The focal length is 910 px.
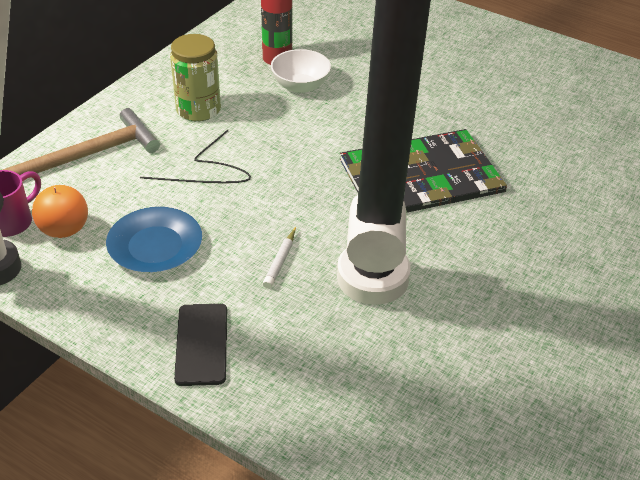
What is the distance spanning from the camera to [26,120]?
1897mm

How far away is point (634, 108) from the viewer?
1.713m

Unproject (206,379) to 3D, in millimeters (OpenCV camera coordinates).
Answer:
(-152, 187, 1225)

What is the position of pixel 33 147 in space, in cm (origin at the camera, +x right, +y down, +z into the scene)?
(-50.0, -16.1, 159.2)

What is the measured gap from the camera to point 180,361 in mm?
1247

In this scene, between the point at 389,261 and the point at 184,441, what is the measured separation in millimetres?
1067

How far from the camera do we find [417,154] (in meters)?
1.576

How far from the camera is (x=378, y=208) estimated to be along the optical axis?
123.6cm

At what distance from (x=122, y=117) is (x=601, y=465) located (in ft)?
3.252

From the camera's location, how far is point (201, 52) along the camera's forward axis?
156.9 cm

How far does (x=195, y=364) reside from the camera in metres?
1.243

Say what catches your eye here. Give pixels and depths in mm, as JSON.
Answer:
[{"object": "bowl", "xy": [300, 70], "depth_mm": 1767}]

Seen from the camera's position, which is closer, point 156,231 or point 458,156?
point 156,231

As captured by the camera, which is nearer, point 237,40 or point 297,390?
point 297,390

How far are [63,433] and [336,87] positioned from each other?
1.075 meters

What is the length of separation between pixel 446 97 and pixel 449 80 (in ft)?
0.192

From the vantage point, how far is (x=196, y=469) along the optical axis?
2105 mm

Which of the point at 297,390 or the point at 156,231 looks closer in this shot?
the point at 297,390
